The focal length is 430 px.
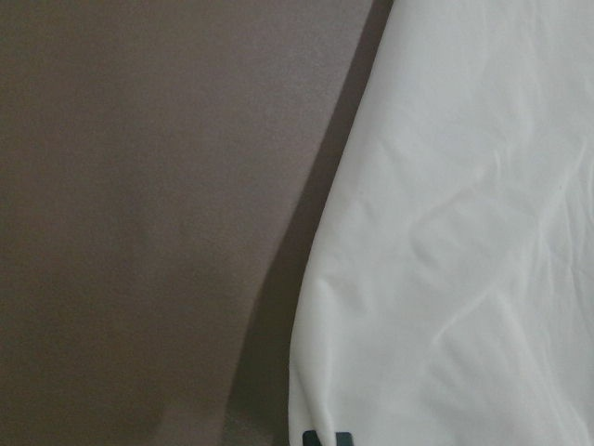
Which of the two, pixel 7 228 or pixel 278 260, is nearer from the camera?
pixel 7 228

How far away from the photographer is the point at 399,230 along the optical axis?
0.183 metres

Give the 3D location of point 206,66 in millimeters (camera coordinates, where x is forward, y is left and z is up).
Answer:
(150, 32, 55)

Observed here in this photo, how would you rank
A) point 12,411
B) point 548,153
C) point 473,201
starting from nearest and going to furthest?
point 12,411 → point 473,201 → point 548,153

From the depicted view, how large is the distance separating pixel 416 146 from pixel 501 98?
78mm

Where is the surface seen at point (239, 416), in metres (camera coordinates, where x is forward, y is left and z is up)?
(0.149, 0.020, -0.066)

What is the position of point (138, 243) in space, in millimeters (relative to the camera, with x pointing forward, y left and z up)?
(135, 50, -6)

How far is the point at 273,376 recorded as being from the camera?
0.516 feet

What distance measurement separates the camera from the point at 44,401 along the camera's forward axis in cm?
11.9

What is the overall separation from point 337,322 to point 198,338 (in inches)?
1.95

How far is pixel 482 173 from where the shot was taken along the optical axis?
216 millimetres

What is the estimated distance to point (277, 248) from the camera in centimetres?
16.1

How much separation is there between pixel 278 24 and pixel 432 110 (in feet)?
0.266

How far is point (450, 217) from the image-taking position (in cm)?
20.1

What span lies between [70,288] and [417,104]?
0.157 m

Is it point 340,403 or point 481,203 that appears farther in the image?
point 481,203

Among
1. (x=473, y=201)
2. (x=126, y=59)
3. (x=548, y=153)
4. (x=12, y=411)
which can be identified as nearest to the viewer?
(x=12, y=411)

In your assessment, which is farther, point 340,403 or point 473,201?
point 473,201

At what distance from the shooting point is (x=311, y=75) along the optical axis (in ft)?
0.571

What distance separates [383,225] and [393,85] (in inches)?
2.44

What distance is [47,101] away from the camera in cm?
12.4

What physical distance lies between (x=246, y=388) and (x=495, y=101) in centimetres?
19.0

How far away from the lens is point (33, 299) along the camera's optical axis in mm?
119
